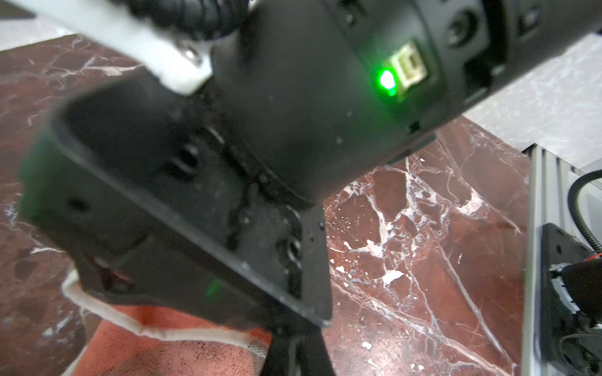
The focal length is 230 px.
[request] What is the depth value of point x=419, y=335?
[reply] 234 millimeters
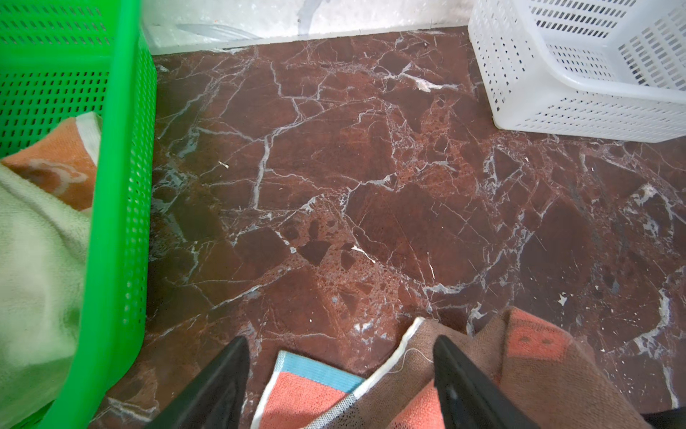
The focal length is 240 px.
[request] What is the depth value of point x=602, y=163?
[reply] 340 millimeters
